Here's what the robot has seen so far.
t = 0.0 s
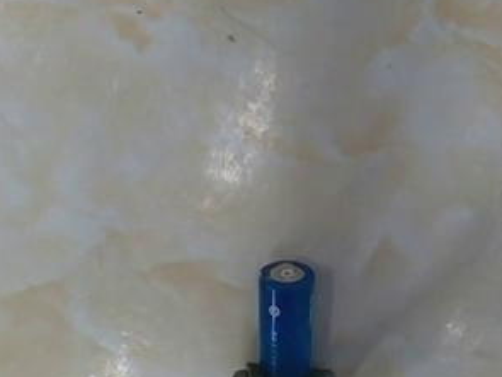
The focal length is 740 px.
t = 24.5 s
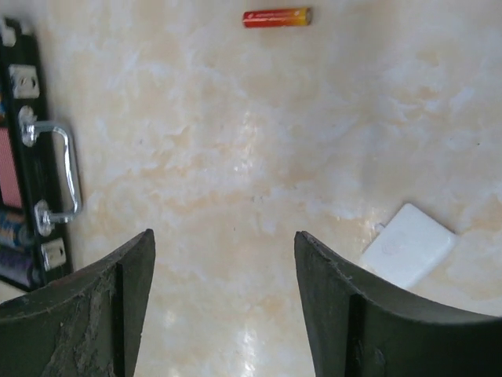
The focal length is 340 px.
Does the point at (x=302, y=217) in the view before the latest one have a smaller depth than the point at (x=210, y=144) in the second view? Yes
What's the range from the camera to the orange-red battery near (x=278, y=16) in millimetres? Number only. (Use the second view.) 210
